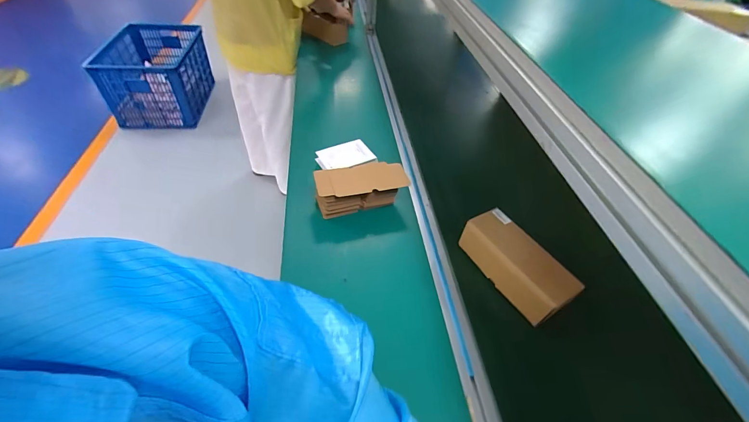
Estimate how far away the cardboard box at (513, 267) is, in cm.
66.5
